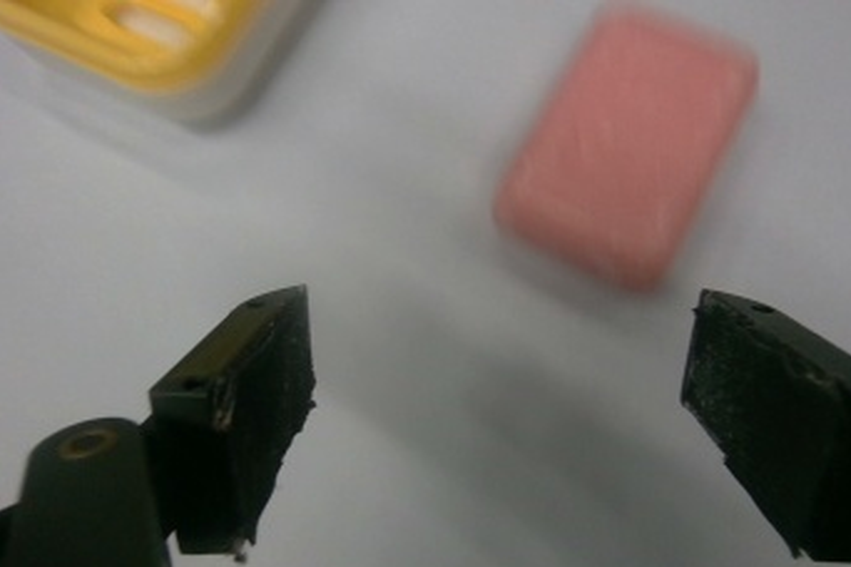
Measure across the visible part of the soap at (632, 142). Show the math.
Real span ≈ 5.0 cm
Edges: (548, 101), (711, 181)
Span in the image = √((711 − 548)² + (181 − 101)²) = 182 px
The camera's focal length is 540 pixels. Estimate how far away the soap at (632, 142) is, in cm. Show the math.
Depth = focal length × real span ÷ span in the image = 540 × 5.0 ÷ 182 = 14.8 cm
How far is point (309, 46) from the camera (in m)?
0.20
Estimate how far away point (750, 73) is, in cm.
15.2
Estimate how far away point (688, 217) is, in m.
0.14
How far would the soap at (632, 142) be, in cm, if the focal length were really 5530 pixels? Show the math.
Depth = focal length × real span ÷ span in the image = 5530 × 5.0 ÷ 182 = 151.9 cm
